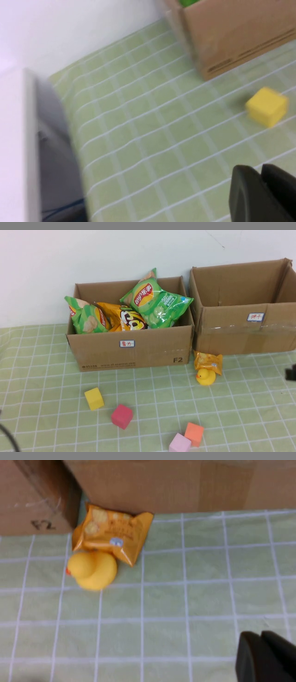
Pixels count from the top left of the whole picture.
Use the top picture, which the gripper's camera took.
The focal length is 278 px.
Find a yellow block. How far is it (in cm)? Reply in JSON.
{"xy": [267, 106], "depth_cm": 37.2}
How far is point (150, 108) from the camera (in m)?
0.481
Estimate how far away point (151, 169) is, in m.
0.418
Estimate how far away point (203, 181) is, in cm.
38.3
